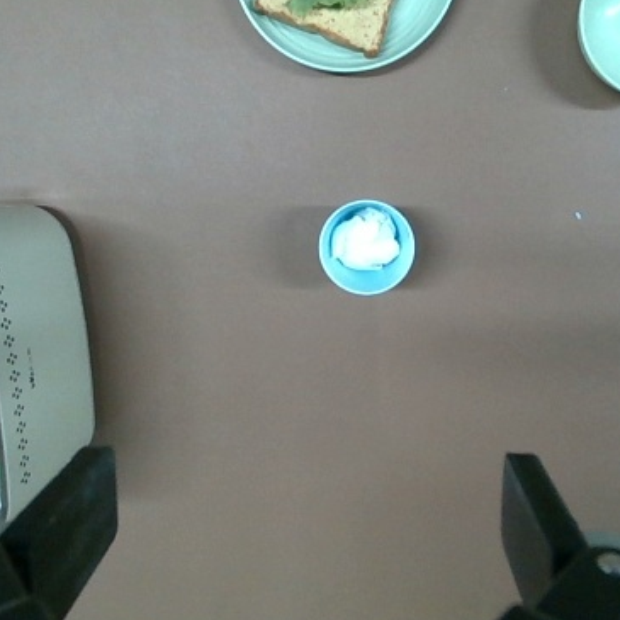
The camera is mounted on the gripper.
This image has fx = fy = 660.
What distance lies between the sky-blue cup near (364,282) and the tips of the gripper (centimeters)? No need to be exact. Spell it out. Forty-two centimetres
